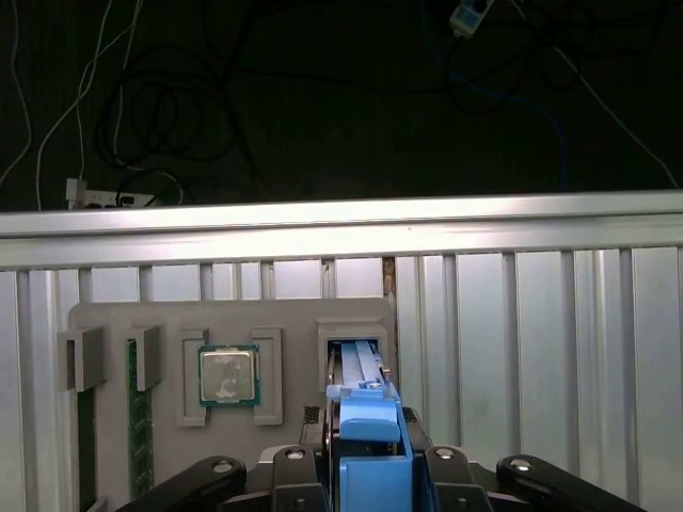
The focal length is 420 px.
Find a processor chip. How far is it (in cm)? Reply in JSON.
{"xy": [227, 374], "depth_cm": 25.4}
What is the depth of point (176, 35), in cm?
109.6
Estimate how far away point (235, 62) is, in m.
1.097
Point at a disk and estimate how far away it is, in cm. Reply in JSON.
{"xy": [356, 363], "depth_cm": 19.2}
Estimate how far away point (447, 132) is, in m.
1.112
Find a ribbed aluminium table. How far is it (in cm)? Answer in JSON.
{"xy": [511, 320], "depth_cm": 27.9}
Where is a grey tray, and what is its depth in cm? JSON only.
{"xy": [116, 320], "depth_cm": 26.4}
